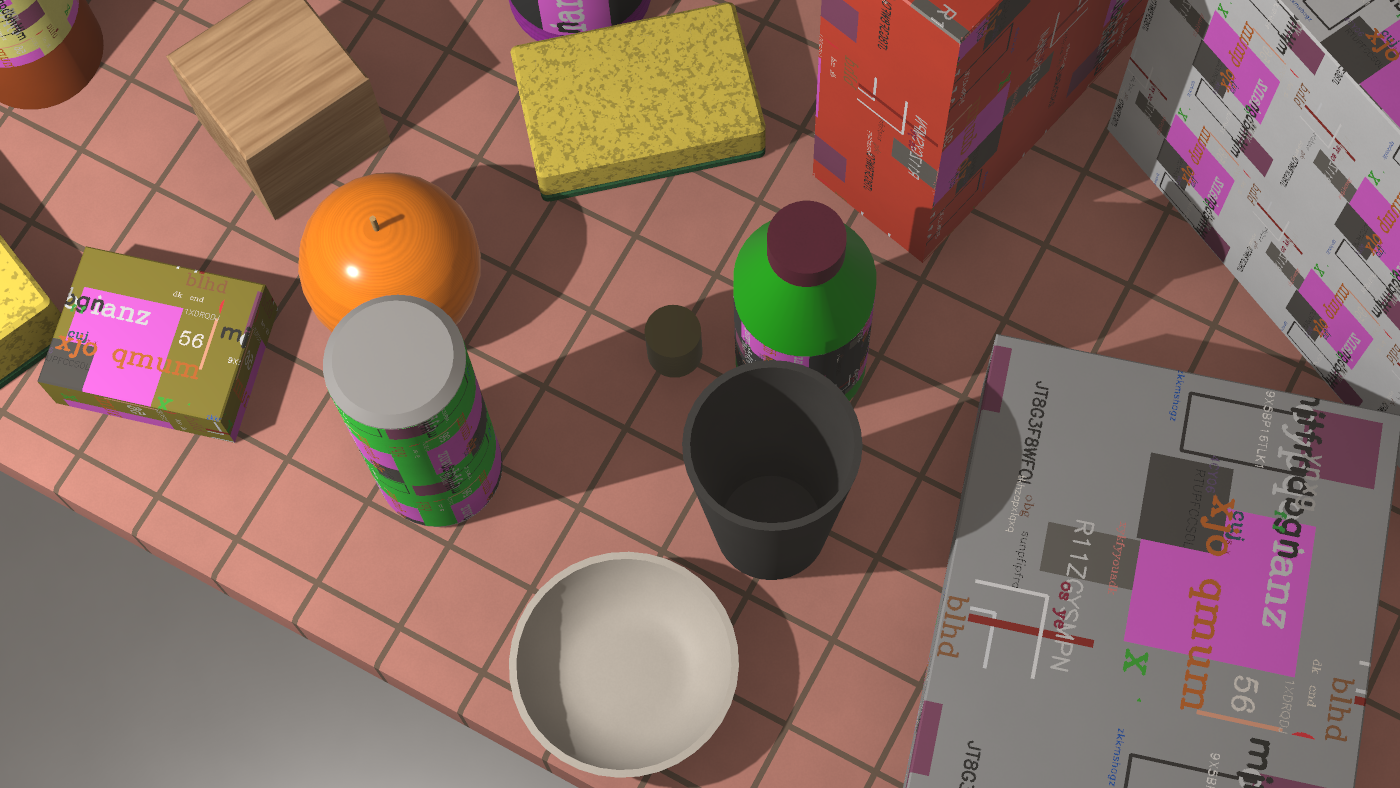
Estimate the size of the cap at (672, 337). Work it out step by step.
Real size ≈ 3.2 cm
Edge pixels: (670, 305), (676, 377)
Size in the image = √((676 - 670)² + (377 - 305)²) = 72 px
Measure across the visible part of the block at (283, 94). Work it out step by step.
Real size ≈ 7.0 cm
Edge pixels: (215, 141), (347, 52)
Size in the image = √((347 - 215)² + (141 - 52)²) = 159 px
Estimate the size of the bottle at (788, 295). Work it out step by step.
Real size ≈ 5.5 cm
Edge pixels: (733, 288), (873, 306)
Size in the image = √((873 - 733)² + (306 - 288)²) = 141 px
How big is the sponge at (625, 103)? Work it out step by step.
Real size ≈ 10.1 cm
Edge pixels: (526, 124), (752, 77)
Size in the image = √((752 - 526)² + (124 - 77)²) = 231 px
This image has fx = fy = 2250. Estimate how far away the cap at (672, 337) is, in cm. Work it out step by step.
Depth = focal length × real size / size in the image = 2250 × 3.2 / 72 = 100.0 cm
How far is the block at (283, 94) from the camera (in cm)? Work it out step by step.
Depth = focal length × real size / size in the image = 2250 × 7.0 / 159 = 99.1 cm
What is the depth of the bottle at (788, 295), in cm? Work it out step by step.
Depth = focal length × real size / size in the image = 2250 × 5.5 / 141 = 87.8 cm
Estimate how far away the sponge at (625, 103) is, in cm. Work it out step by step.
Depth = focal length × real size / size in the image = 2250 × 10.1 / 231 = 98.4 cm
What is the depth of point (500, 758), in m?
1.76
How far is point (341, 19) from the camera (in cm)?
102.9
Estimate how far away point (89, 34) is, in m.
1.01
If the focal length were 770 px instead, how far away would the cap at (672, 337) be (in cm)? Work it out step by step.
Depth = focal length × real size / size in the image = 770 × 3.2 / 72 = 34.2 cm
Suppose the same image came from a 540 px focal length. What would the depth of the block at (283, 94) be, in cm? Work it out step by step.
Depth = focal length × real size / size in the image = 540 × 7.0 / 159 = 23.8 cm
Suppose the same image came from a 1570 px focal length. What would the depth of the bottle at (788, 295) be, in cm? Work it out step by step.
Depth = focal length × real size / size in the image = 1570 × 5.5 / 141 = 61.2 cm
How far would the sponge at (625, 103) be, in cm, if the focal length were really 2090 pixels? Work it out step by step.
Depth = focal length × real size / size in the image = 2090 × 10.1 / 231 = 91.4 cm
